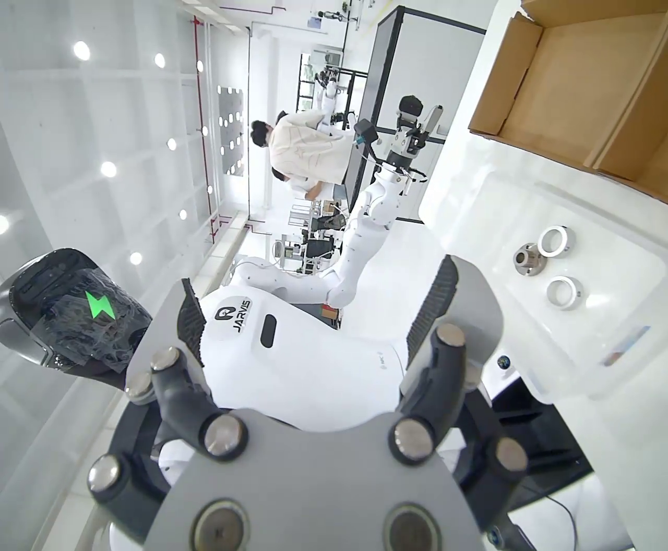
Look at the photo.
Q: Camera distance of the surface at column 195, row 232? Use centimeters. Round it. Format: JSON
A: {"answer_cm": 586}
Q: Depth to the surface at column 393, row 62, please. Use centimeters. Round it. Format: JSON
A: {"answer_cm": 81}
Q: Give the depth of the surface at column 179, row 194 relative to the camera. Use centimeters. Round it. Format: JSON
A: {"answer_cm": 517}
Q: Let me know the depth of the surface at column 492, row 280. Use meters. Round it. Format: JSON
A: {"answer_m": 0.49}
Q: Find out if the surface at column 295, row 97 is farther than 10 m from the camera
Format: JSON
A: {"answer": false}
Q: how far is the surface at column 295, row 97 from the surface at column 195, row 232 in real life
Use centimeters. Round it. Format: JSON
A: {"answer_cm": 387}
